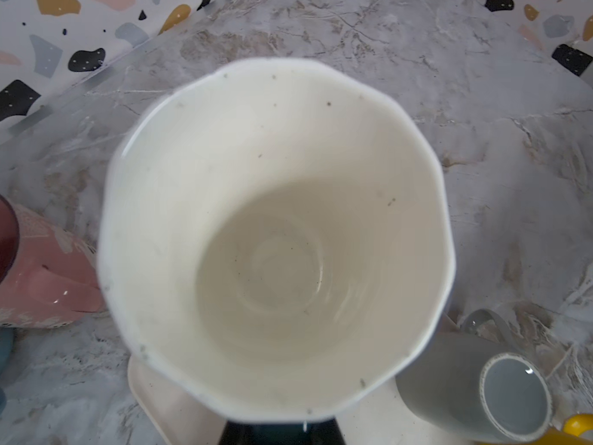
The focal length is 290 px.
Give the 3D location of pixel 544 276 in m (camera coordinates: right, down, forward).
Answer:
(0.295, 0.061, 0.352)

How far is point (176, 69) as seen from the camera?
0.389 m

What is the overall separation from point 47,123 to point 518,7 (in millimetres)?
737

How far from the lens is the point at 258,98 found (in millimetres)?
85

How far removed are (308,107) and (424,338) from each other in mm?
65

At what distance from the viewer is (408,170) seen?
80 millimetres

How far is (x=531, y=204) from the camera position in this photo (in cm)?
38.3

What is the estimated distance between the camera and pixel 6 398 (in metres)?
0.227

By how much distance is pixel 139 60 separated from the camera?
0.386 m

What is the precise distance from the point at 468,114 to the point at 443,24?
0.156 meters

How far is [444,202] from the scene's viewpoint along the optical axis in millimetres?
71

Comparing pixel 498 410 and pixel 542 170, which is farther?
pixel 542 170

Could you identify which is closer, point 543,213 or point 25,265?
point 25,265

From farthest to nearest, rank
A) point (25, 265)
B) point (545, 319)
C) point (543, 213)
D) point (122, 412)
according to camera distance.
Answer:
point (543, 213) → point (545, 319) → point (122, 412) → point (25, 265)

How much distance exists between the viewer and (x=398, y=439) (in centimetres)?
27.3

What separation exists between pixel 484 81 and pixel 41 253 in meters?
0.559

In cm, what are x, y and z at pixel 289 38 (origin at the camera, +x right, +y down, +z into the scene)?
(-1.1, -24.5, 42.8)

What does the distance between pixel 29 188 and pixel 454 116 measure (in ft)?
1.757

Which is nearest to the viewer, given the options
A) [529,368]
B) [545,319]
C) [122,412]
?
[529,368]

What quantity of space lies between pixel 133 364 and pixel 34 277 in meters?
0.122

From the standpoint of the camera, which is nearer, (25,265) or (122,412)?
(25,265)

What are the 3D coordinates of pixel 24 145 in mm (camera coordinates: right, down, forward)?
(-317, -83, 329)

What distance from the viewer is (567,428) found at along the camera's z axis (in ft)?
0.863
